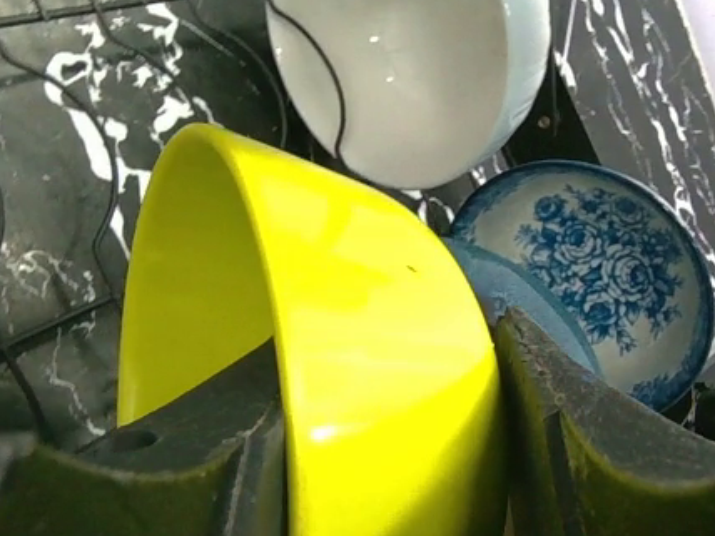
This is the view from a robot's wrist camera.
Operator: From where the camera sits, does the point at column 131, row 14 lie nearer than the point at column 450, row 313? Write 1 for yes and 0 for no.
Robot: 0
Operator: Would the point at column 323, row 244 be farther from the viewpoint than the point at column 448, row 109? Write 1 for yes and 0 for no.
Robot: 0
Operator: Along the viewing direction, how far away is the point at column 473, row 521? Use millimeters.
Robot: About 102 mm from the camera.
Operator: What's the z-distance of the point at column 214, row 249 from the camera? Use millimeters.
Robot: 166 mm.
